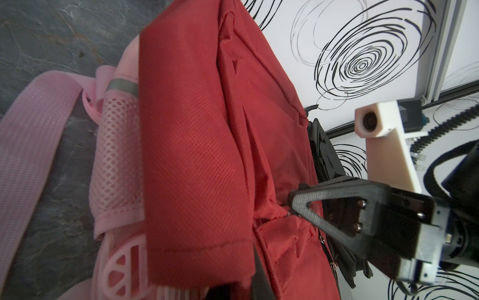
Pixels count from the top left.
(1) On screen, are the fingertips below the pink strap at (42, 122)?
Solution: Yes
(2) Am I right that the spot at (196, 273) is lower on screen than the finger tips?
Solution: Yes
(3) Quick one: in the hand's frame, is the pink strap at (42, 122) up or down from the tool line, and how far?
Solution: Up: 5.5 centimeters
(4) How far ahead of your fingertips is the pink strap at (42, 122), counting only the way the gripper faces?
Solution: 4.4 centimeters
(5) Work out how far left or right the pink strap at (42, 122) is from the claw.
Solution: Left: 13.0 centimeters
